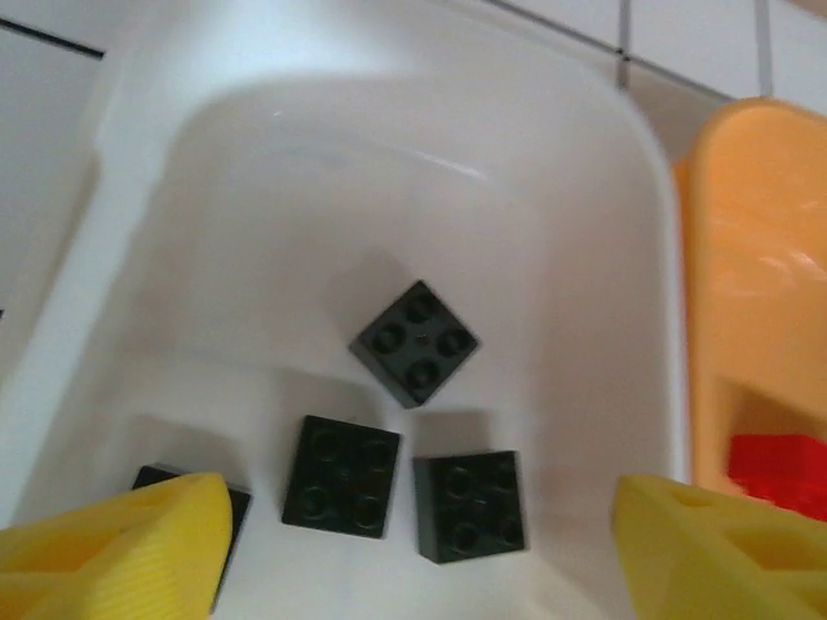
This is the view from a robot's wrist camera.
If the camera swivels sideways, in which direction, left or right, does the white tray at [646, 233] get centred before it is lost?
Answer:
Right.
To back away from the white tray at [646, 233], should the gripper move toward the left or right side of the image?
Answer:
Left.
